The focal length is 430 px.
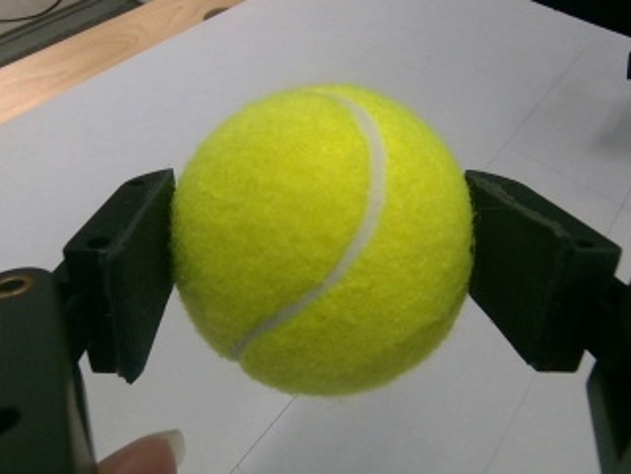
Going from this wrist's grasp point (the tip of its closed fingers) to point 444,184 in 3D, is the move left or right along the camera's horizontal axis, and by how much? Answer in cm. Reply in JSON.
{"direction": "right", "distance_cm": 2.9}

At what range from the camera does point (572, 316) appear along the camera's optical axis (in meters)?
0.082

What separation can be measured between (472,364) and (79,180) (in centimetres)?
27.5

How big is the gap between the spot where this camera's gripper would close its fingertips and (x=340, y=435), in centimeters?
14.6

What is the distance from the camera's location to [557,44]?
1.495ft

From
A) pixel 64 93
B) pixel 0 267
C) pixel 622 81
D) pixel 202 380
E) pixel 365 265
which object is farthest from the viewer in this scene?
pixel 622 81

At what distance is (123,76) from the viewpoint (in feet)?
1.169

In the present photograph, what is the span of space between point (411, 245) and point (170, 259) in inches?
2.20

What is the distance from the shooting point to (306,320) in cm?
8.3

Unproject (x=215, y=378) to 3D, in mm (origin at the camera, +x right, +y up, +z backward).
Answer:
(-52, -73, -219)

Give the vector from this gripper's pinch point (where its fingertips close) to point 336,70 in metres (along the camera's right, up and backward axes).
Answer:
(0.020, 0.146, -0.280)

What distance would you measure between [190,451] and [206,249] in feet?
0.496

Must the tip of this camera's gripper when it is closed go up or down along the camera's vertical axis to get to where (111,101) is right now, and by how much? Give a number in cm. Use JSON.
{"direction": "up", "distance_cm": 10.5}

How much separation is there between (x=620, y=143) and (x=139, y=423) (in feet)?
1.360

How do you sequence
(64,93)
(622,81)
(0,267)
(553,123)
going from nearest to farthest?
1. (0,267)
2. (64,93)
3. (553,123)
4. (622,81)

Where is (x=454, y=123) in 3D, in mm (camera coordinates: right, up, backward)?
(115, 94, -363)

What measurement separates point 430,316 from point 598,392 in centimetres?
3.0

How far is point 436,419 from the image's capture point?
222 mm

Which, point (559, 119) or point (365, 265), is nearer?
point (365, 265)

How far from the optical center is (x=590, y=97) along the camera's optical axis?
0.404 m

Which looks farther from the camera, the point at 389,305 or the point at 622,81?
the point at 622,81

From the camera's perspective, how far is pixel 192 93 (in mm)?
349

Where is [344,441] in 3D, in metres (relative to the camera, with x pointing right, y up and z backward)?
(0.014, -0.100, -0.210)

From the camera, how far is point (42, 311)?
66 mm

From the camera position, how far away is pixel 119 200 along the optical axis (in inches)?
3.58

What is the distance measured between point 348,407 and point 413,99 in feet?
0.872
